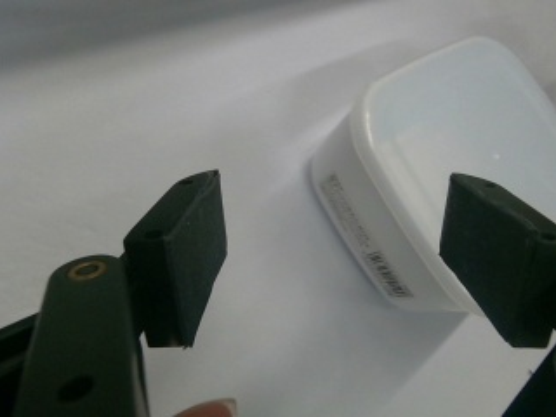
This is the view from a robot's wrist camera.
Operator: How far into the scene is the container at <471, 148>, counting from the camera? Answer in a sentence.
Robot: From where the picture was taken, the container at <471, 148> is about 15.7 cm away.
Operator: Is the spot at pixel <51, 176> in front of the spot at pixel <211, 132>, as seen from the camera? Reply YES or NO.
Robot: YES
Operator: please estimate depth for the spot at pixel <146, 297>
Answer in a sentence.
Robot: The camera is separated from the spot at pixel <146, 297> by 7.7 cm.
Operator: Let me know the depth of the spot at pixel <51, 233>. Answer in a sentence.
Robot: The depth at the spot at pixel <51, 233> is 15.7 cm.
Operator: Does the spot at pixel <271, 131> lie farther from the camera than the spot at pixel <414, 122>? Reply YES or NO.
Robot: YES
